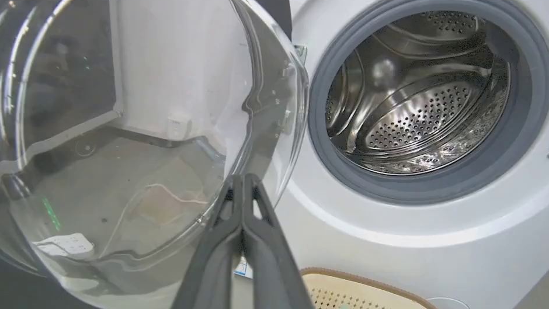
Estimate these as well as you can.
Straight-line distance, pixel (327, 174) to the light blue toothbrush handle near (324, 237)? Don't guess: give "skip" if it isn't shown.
skip
What distance is pixel (351, 298) from the camera at?
Somewhere near 571 millimeters.
Along the viewing direction, how far away is pixel (526, 256)?
Roughly 492 millimeters from the viewpoint.
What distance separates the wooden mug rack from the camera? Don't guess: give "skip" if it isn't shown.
skip
